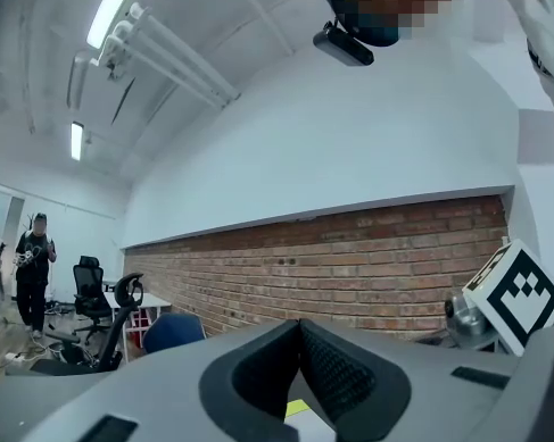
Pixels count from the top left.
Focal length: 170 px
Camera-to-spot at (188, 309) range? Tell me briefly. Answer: The depth is 1.41 m.
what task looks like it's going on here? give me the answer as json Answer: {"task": "using a gripper at a grey surface, exact goal unclear"}
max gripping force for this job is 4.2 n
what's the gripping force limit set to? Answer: the gripping force limit is 4.2 n.
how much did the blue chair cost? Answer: i can't tell what the chair cost from a photo.
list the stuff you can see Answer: black gripper fingers, grey surface, brick wall, office chairs, white marker cube, people, ceiling lights, pipes
